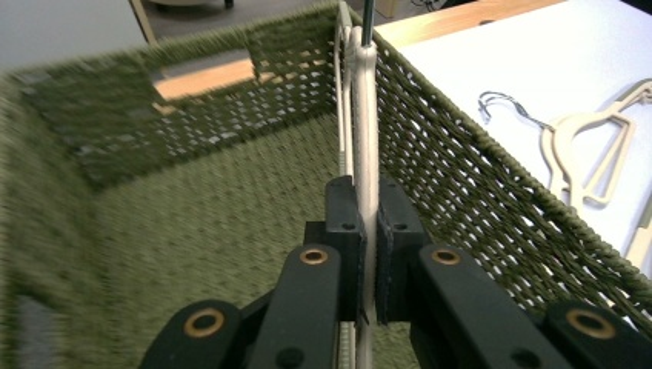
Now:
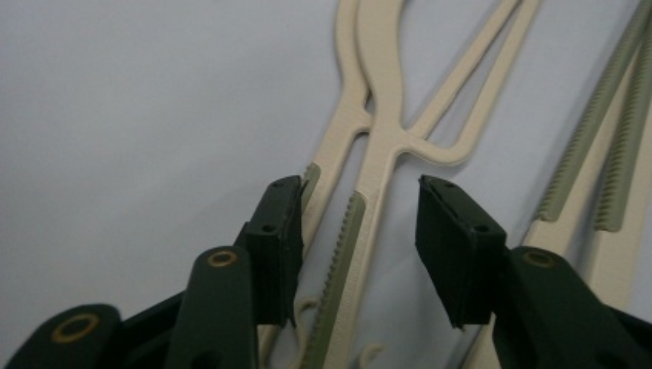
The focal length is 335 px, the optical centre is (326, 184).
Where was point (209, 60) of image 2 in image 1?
hidden
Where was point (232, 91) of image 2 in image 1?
hidden
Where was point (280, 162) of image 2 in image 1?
hidden
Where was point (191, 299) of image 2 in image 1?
on the gripper
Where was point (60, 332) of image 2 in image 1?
on the gripper
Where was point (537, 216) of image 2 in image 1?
[641, 225]
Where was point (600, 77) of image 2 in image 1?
out of view
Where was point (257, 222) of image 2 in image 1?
on the gripper
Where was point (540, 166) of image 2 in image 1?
[638, 210]
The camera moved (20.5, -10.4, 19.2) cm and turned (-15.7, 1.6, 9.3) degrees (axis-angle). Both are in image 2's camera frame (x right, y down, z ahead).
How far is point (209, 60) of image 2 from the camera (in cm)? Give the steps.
Same point in image 1: hidden, so can't triangulate
Depth by eye ≈ 14.2 cm
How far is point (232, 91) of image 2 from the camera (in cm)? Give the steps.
Same point in image 1: hidden, so can't triangulate
Depth by eye ≈ 13.6 cm
